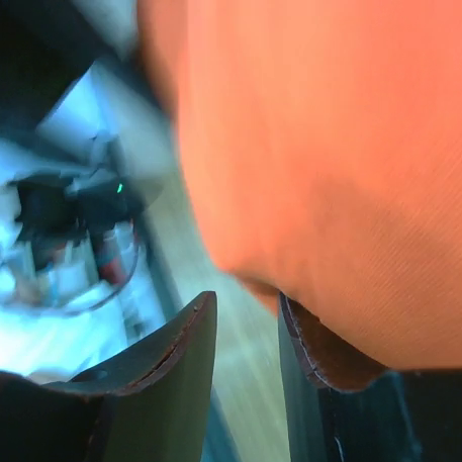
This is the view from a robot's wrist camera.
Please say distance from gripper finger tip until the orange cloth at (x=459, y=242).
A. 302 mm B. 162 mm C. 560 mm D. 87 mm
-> D.
